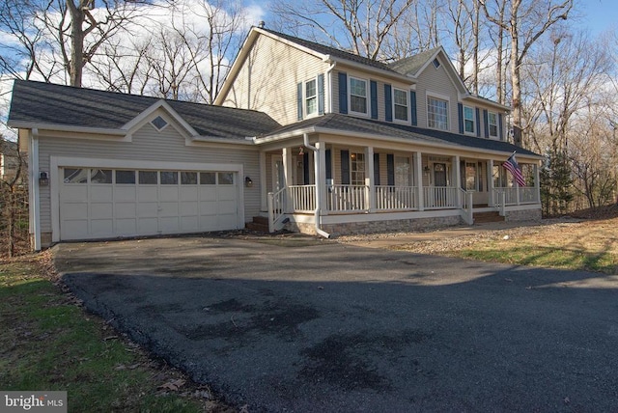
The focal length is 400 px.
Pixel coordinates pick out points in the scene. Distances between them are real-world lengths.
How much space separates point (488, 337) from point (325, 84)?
12.2m

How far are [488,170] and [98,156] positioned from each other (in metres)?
16.2

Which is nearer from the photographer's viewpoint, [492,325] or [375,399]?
[375,399]

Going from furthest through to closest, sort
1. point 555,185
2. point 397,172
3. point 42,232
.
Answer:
point 555,185 → point 397,172 → point 42,232

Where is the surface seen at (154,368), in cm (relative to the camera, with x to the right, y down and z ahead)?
(-130, 136, 334)

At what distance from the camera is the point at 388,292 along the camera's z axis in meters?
5.61

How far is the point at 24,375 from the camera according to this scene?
10.4 feet

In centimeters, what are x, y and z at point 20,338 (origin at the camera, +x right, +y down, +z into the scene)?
(-294, 135, 405)

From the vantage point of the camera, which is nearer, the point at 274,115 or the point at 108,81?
the point at 274,115

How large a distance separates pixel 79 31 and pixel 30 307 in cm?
2023

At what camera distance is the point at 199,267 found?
7.55 m

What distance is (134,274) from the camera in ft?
22.8

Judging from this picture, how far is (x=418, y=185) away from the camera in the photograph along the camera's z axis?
1484 cm

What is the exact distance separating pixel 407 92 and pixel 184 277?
1357 cm

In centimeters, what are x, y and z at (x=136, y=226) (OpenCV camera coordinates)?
(-536, 62, 1234)

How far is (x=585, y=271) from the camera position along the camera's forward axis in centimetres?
697

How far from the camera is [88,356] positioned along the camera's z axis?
3.53m

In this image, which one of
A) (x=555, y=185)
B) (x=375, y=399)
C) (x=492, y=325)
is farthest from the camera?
(x=555, y=185)

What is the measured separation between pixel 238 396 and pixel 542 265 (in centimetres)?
676

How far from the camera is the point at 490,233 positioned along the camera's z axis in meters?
13.0

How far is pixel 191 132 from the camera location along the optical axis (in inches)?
509

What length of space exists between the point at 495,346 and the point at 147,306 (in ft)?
13.2

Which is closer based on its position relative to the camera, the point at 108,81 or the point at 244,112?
the point at 244,112
